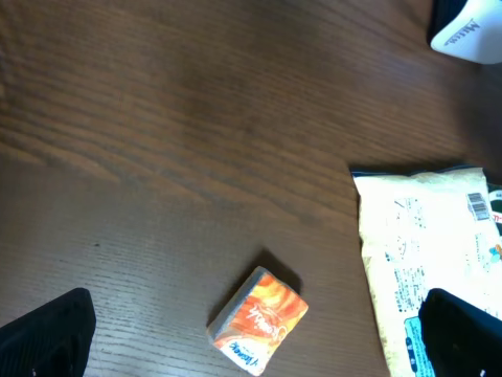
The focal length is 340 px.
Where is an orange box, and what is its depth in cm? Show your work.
Pixel: (265, 310)
Endpoints: (229, 356), (286, 286)
Size in the image = sqrt((286 - 229)**2 + (356 - 286)**2) = 90 px
Physical size ~ 7.3 cm
Depth = focal length * physical size / size in the image = 340 * 7.3 / 90 = 27.6 cm
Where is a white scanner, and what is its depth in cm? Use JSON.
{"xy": [483, 30], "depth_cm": 30.2}
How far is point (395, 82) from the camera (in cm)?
33.3
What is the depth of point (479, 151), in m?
0.352
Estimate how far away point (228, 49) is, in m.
0.302
